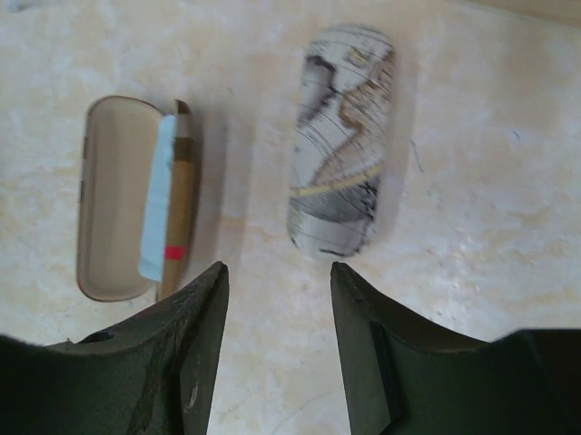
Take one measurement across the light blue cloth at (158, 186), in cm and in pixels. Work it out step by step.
Physical size ≈ 13.4 cm
Edges: (149, 278), (166, 116)
Apparent size = √((166 − 149)² + (278 − 116)²) = 163 px
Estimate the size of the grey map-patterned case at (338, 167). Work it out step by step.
Physical size ≈ 15.3 cm
Edges: (329, 257), (354, 25)
Apparent size = √((354 − 329)² + (257 − 25)²) = 233 px
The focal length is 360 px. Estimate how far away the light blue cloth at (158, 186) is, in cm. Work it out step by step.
Distance = focal length × physical size ÷ apparent size = 360 × 13.4 ÷ 163 = 29.6 cm
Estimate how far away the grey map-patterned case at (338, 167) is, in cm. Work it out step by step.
Distance = focal length × physical size ÷ apparent size = 360 × 15.3 ÷ 233 = 23.6 cm
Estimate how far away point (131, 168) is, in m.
0.284
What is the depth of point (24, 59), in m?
0.326
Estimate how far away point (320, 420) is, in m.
0.282
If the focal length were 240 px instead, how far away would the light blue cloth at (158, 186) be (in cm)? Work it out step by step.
Distance = focal length × physical size ÷ apparent size = 240 × 13.4 ÷ 163 = 19.7 cm
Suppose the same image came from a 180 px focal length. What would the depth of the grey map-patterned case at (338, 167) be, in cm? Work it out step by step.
Distance = focal length × physical size ÷ apparent size = 180 × 15.3 ÷ 233 = 11.8 cm
